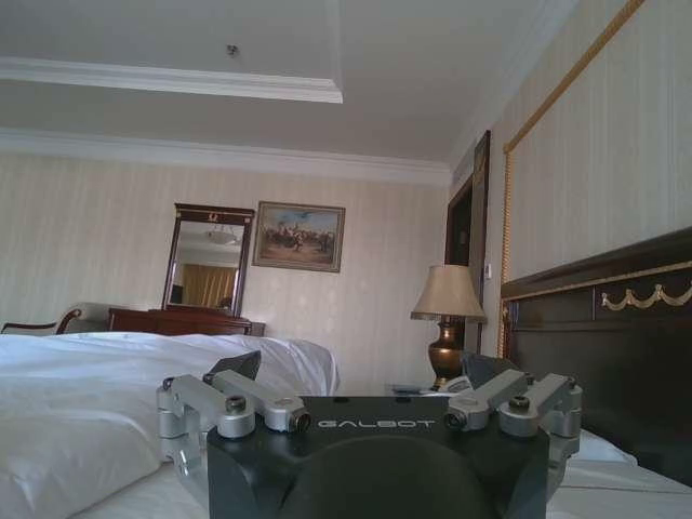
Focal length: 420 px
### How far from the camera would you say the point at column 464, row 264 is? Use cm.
357.1 cm

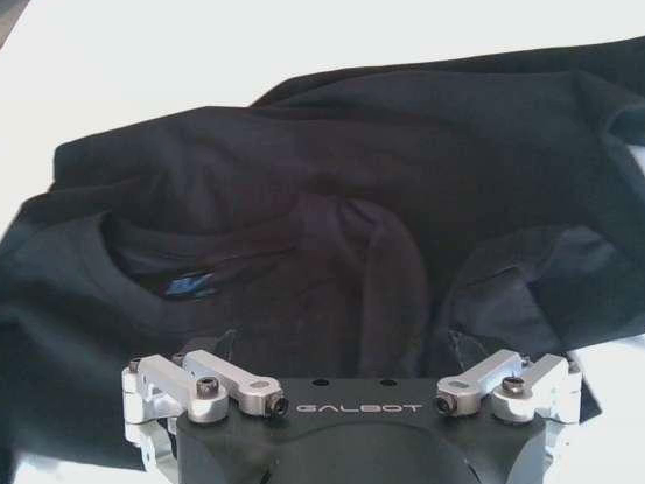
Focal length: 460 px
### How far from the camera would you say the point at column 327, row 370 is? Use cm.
26.7 cm

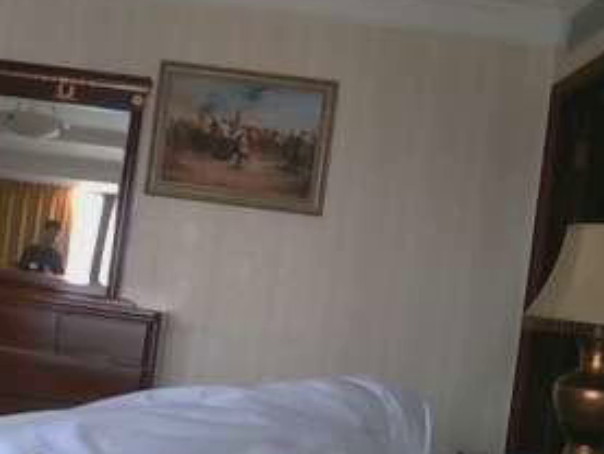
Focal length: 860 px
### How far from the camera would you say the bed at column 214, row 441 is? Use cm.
97.2 cm

